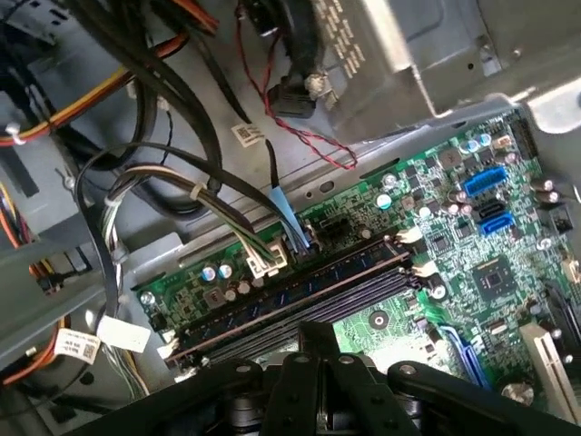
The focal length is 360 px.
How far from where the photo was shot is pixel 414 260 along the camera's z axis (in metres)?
0.196

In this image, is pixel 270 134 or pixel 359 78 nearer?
pixel 359 78

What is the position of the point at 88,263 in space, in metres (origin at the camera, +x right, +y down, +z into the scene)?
(-0.122, 0.025, 0.214)

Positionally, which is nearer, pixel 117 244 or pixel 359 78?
pixel 359 78

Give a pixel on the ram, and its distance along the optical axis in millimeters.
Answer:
(300, 289), 193 millimeters

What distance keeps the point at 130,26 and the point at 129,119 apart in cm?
6.1

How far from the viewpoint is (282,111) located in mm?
167

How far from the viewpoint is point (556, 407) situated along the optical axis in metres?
0.213

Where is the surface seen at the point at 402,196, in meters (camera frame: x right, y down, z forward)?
(0.063, -0.014, 0.201)

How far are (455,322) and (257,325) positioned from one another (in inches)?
4.66

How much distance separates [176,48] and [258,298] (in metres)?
0.138

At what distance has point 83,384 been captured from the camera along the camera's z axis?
0.767 ft

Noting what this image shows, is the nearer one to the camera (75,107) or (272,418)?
(272,418)

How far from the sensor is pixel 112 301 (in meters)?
0.179

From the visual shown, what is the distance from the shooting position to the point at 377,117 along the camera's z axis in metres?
0.107

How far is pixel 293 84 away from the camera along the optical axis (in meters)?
0.144

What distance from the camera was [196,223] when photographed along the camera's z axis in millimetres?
215

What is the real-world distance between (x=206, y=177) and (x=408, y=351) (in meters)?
0.160
